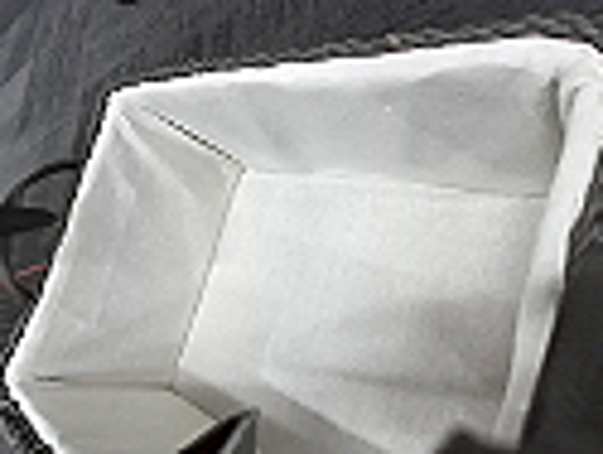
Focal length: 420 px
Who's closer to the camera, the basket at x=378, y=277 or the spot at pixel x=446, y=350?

the spot at pixel x=446, y=350

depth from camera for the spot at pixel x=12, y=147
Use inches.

42.8in

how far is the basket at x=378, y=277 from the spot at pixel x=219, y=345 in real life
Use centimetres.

17.6cm

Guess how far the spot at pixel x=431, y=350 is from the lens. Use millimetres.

287mm

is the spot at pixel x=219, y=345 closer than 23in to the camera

yes

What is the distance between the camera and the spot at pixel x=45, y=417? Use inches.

11.9in

